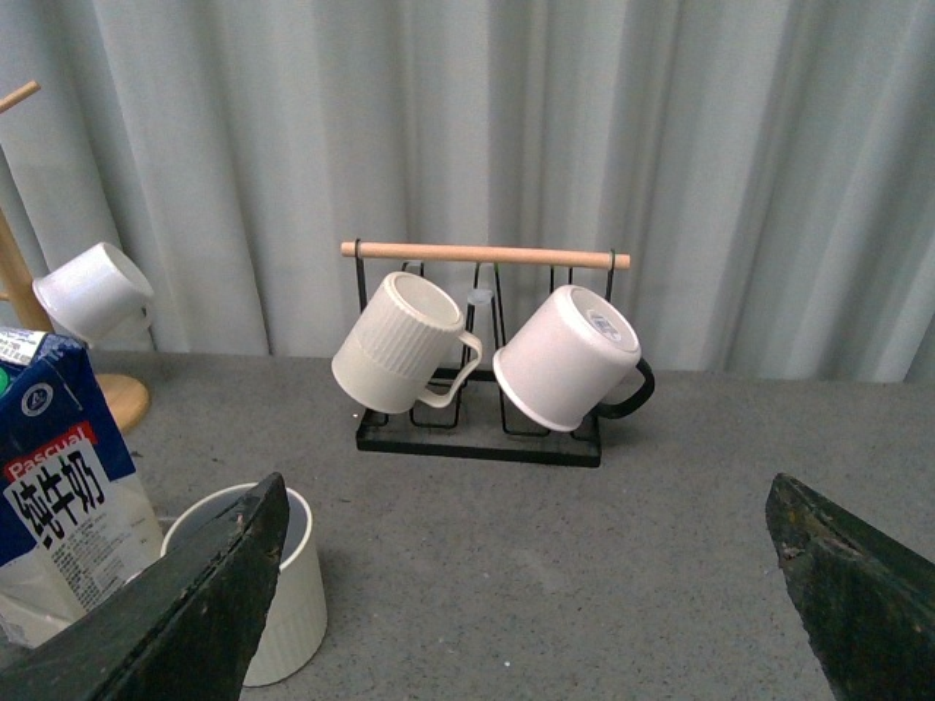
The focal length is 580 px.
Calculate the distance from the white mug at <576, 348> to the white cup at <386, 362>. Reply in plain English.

They're about 150 millimetres apart.

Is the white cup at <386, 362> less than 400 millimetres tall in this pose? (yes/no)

Yes

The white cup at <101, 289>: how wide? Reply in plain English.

87 millimetres or so.

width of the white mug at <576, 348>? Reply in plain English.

My estimate is 109 millimetres.

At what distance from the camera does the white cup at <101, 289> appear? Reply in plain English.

Estimated at 509 millimetres.

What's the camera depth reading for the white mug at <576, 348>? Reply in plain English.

434 millimetres.

